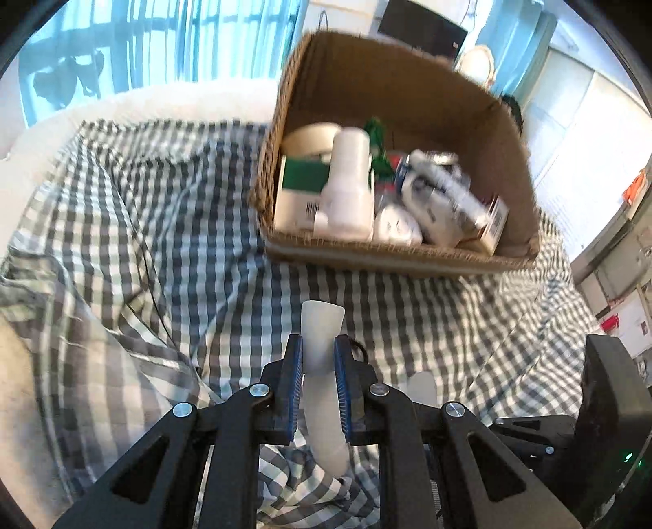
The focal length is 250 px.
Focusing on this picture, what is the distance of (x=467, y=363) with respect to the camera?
0.713 feet

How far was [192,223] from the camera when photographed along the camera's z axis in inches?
9.22

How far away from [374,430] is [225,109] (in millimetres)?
409

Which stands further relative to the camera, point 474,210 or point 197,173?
point 197,173

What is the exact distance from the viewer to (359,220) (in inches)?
6.97

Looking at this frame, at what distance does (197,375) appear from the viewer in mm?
178

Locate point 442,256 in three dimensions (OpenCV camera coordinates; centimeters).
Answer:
(9.5, -1.7, 17.2)

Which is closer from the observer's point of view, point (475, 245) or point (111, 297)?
point (111, 297)

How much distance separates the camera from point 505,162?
21.0 cm

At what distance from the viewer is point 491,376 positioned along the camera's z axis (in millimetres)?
200

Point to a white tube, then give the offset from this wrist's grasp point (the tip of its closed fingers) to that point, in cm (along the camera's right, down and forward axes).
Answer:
[322,326], offset (0.3, -1.2, -0.8)

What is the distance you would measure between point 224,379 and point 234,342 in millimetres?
34

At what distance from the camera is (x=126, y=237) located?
0.172m

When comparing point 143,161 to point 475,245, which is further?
point 143,161

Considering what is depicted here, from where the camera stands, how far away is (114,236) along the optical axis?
16.0 cm

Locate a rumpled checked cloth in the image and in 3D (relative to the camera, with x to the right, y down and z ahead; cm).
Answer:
(228, 261), at (-8.5, -1.7, 23.2)

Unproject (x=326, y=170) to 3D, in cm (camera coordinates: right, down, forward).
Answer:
(0.8, -9.5, 20.6)

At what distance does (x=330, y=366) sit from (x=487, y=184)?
292 millimetres

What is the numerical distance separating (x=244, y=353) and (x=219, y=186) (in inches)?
7.01
